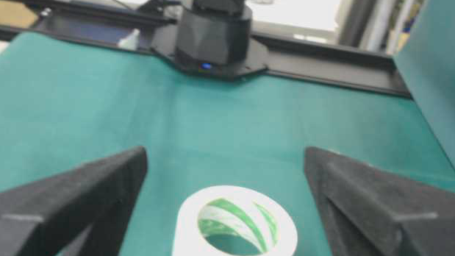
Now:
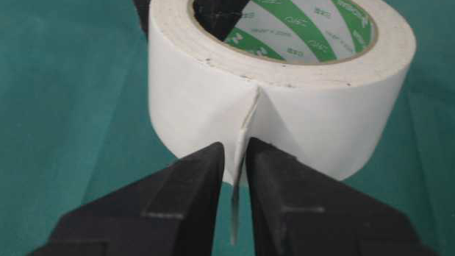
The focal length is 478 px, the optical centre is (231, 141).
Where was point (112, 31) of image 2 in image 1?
[104, 131]
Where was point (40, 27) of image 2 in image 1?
[53, 129]
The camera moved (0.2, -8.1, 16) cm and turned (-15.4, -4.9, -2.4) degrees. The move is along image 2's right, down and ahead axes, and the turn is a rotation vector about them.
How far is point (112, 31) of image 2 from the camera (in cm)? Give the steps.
Match in image 1: (104, 131)
Lens distortion: small
With the camera's turn undone = (104, 131) rotated by (15.4, 4.9, 2.4) degrees = (146, -5)
Shift in y = -5 - 31 = -36 px
Pixels from centre = -5 - 141 = -146 px
Depth = (focal length × move down - pixels from centre × move ahead) / shift = (478 × (-8.1) - (-146) × 16) / (-36) = (-3871.8 - (-2336)) / (-36) = -1535.8 / (-36) = 42.7 cm
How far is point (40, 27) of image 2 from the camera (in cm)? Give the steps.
Match in image 1: (53, 129)
Lens distortion: small
With the camera's turn undone = (53, 129) rotated by (15.4, 4.9, 2.4) degrees = (95, -8)
Shift in x = 95 - 40 = 55 px
Pixels from centre = 95 - 231 = -136 px
Depth = (focal length × move right - pixels from centre × move ahead) / shift = (478 × 0.2 - (-136) × 16) / 55 = (95.6 - (-2176)) / 55 = 2271.6 / 55 = 41.3 cm
